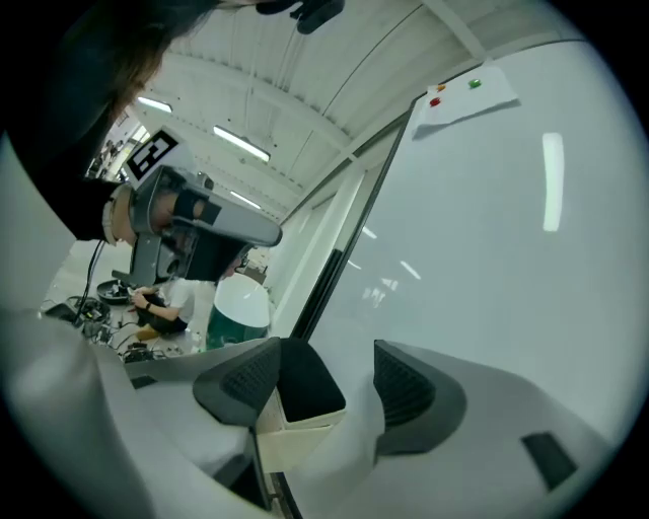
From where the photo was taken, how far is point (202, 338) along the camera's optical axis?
4.036 feet

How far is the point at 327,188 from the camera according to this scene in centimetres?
248.5

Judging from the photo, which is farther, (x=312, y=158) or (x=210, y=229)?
(x=312, y=158)

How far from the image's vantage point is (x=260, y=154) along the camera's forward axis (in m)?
2.114

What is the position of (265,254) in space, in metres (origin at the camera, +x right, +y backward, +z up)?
(-1.561, -3.865, 0.202)

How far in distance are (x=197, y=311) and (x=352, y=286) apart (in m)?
2.318

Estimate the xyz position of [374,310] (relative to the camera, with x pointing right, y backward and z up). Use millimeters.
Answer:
(48, -139, -46)

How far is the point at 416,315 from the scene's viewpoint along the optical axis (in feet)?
0.336

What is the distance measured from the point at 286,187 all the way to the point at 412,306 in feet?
11.838

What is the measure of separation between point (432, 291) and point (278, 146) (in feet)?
10.081

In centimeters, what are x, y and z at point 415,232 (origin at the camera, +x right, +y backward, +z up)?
(9.0, -13.8, 3.0)

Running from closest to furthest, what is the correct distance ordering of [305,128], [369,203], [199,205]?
[199,205] → [369,203] → [305,128]

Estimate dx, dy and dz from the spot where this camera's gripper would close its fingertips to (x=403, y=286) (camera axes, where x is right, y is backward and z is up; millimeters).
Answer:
(75, -18, 32)

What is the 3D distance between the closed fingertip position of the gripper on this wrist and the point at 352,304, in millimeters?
75

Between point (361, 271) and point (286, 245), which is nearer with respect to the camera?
point (361, 271)

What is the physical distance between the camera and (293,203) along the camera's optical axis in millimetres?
4047

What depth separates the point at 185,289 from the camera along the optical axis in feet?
3.658

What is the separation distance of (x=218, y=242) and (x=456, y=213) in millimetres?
237

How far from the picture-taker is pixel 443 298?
0.090 meters

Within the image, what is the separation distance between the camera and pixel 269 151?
242.3 cm

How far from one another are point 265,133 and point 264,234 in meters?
2.961

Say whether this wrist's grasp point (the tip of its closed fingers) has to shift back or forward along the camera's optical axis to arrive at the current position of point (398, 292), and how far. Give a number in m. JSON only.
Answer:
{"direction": "forward", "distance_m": 0.020}

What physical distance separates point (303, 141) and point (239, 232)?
101.31 inches

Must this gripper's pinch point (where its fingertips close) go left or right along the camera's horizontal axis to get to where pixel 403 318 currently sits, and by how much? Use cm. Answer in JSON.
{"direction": "right", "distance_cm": 7.0}

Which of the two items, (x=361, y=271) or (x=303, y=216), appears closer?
(x=361, y=271)

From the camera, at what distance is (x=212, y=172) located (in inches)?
146.77

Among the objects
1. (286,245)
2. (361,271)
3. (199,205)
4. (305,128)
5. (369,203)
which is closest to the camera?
(199,205)
